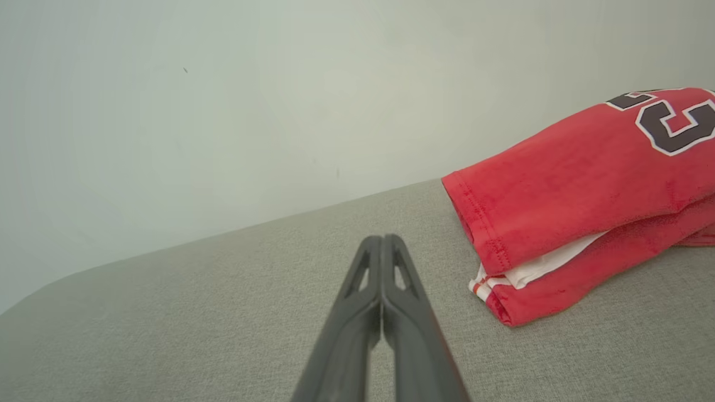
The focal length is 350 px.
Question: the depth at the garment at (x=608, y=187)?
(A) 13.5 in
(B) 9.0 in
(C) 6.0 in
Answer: B

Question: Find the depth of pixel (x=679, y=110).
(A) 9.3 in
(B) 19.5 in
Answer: A

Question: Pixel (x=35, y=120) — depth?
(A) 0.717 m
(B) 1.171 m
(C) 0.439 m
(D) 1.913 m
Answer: A

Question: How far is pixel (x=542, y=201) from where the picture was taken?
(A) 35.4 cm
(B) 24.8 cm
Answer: B

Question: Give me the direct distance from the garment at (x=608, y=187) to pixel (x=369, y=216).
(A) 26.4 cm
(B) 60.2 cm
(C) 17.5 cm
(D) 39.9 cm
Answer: A

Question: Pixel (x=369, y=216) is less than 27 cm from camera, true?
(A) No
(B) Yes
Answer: A

